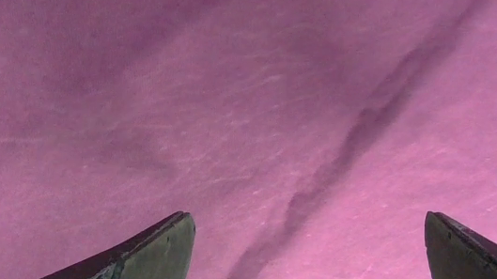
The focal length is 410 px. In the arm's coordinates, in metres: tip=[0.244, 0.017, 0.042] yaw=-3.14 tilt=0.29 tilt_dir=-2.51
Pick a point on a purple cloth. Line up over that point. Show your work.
Purple cloth: pixel (303, 87)
Spot straight below the gripper: (291, 167)
Error right in the image ≈ 0.005 m
Error up in the image ≈ 0.038 m
Image right, in the arm's axes = (cos(yaw), sin(yaw)) = (cos(-3.14), sin(-3.14)) = (-1.000, -0.002)
Image up, in the arm's axes = (-sin(yaw), cos(yaw)) = (0.002, -1.000)
Move = error right * image right + error up * image up = 0.005 * (-1.000, -0.002) + 0.038 * (0.002, -1.000) = (-0.005, -0.038) m
New position = tip + move = (0.244, 0.017) + (-0.005, -0.038) = (0.239, -0.021) m
Length of the move = sqrt((-0.005)^2 + (-0.038)^2) = 0.038 m
Lined up before the move (within 0.02 m)? 0.038 >= 0.02, so no
